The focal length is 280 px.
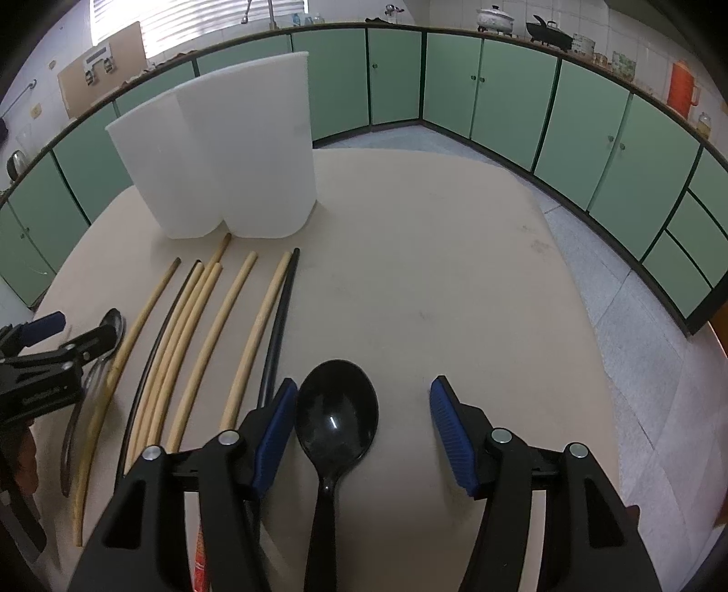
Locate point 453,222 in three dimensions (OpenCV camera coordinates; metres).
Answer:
(0.066, -0.064, 0.190)

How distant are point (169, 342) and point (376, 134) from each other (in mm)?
1801

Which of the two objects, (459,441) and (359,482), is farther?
(359,482)

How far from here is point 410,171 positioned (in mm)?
237

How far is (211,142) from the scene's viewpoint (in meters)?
0.114

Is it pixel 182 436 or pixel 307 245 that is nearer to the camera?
pixel 182 436

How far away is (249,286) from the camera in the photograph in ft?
0.531

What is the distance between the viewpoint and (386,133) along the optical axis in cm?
152.2

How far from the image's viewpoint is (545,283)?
0.508 ft

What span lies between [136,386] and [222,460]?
114 millimetres

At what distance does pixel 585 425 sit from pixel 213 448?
16.4 centimetres

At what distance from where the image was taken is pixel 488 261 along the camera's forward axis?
0.548 feet

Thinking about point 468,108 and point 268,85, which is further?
point 468,108

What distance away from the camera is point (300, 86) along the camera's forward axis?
0.118 meters

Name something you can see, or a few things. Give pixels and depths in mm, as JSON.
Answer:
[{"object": "white two-part holder", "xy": [228, 155], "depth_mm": 123}, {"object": "black spoon", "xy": [337, 419], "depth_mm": 104}]

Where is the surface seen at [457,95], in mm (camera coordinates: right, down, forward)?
(559, -1284, 1238)

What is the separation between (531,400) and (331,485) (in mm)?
99

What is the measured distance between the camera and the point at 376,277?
0.162 metres
